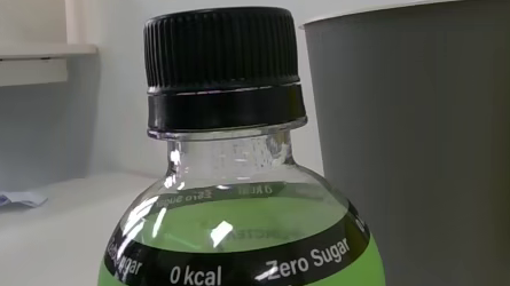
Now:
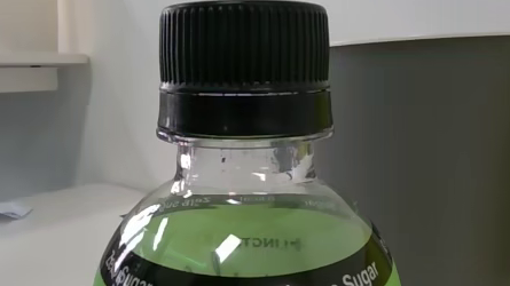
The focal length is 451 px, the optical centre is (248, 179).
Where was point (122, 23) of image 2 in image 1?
[128, 11]
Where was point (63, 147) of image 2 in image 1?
[76, 137]
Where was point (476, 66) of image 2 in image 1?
[478, 30]
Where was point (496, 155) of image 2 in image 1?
[501, 118]
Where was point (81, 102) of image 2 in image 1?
[92, 92]
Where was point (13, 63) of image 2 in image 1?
[23, 55]
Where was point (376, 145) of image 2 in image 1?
[381, 114]
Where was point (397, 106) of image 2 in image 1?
[400, 74]
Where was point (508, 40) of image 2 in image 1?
[509, 2]
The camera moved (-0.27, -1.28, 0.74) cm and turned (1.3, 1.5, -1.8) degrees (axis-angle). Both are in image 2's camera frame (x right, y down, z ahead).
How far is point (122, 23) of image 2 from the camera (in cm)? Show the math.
Same point in image 1: (128, 11)
Lens distortion: small
With the camera's turn undone = (128, 11) rotated by (-1.3, -1.5, 1.8) degrees = (122, 18)
Disparity in y = 18 - 23 = -5 px, too small to triangulate
Depth ≈ 79.2 cm
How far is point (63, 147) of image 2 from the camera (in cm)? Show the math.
Same point in image 1: (76, 137)
Lens distortion: small
With the camera's turn undone = (76, 137) rotated by (-1.3, -1.5, 1.8) degrees = (64, 141)
Disparity in y = 141 - 147 = -6 px, too small to triangulate
Depth ≈ 102.7 cm
